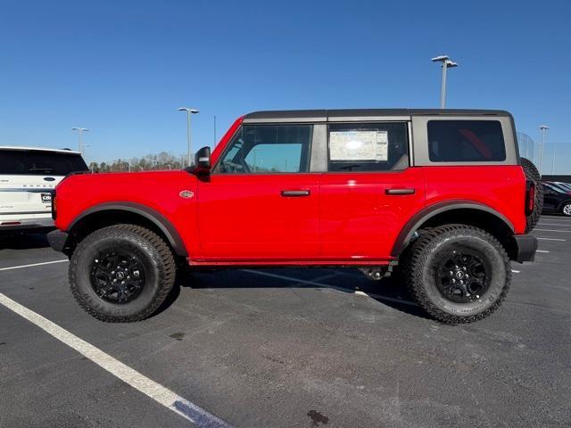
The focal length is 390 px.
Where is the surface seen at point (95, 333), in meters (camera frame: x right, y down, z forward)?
(-1.72, 1.07, 3.53)

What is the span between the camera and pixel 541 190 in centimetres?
407

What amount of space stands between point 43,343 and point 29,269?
335 cm

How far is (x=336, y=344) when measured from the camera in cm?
326

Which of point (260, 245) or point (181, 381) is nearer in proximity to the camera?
point (181, 381)

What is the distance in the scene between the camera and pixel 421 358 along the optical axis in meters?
3.03

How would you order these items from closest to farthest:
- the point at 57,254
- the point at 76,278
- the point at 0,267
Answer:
the point at 76,278
the point at 0,267
the point at 57,254

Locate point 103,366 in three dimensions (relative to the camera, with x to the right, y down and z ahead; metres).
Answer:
(-1.34, 1.13, 2.90)

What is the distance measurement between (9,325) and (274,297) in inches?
104

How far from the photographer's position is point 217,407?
239 cm

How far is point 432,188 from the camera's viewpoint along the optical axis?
362 cm

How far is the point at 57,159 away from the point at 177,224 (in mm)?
5207

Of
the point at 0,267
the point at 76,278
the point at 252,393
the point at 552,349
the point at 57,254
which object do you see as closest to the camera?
the point at 252,393

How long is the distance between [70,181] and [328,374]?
3.01 metres

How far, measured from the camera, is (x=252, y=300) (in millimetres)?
4469

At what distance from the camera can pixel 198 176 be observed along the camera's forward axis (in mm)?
3727

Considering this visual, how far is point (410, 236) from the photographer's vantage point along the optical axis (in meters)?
3.61

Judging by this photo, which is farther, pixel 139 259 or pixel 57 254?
pixel 57 254

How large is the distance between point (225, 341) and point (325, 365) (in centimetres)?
92

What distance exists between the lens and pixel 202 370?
284cm

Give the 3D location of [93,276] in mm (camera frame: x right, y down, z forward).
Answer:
(-1858, 608, 3779)

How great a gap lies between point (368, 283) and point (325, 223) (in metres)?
1.85
